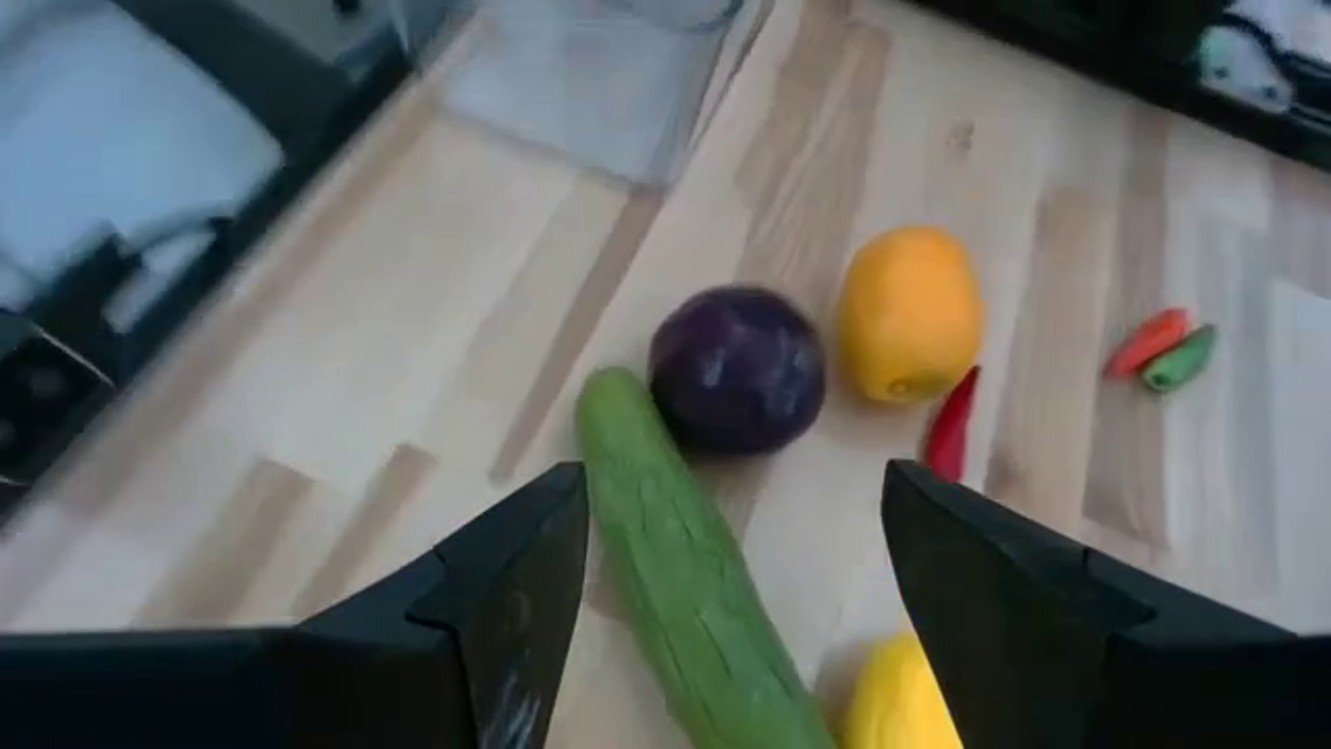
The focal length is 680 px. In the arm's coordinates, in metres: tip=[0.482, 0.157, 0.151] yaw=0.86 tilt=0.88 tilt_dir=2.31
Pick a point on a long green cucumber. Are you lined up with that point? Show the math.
Long green cucumber: at (676, 552)
Where the gripper would land if lowered straight down: (651, 624)
Offset right in the image ≈ 0.007 m
Offset up in the image ≈ 0.022 m
Image right, in the arm's axes = (cos(yaw), sin(yaw)) = (cos(0.86), sin(0.86)) = (0.652, 0.758)
Image up, in the arm's axes = (-sin(yaw), cos(yaw)) = (-0.758, 0.652)
Move = offset right × image right + offset up × image up = 0.007 × (0.652, 0.758) + 0.022 × (-0.758, 0.652) = (-0.012, 0.020) m
Target = tip + move = (0.482, 0.157) + (-0.012, 0.020) = (0.470, 0.177) m
Length of the move = √((-0.012)² + 0.020²) = 0.023 m
Lined up (within 0.02 m)? 0.023 ≥ 0.02, so no
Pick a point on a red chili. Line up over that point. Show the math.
Red chili: at (951, 423)
Where the gripper would land if lowered straight down: (651, 624)
Offset right in the image ≈ 0.126 m
Offset up in the image ≈ 0.086 m
Image right, in the arm's axes = (cos(yaw), sin(yaw)) = (cos(0.86), sin(0.86)) = (0.652, 0.758)
Image up, in the arm's axes = (-sin(yaw), cos(yaw)) = (-0.758, 0.652)
Move = offset right × image right + offset up × image up = 0.126 × (0.652, 0.758) + 0.086 × (-0.758, 0.652) = (0.017, 0.152) m
Target = tip + move = (0.482, 0.157) + (0.017, 0.152) = (0.499, 0.309) m
Length of the move = √(0.017² + 0.152²) = 0.153 m
Lined up already (within 0.02 m)? 0.153 ≥ 0.02, so no
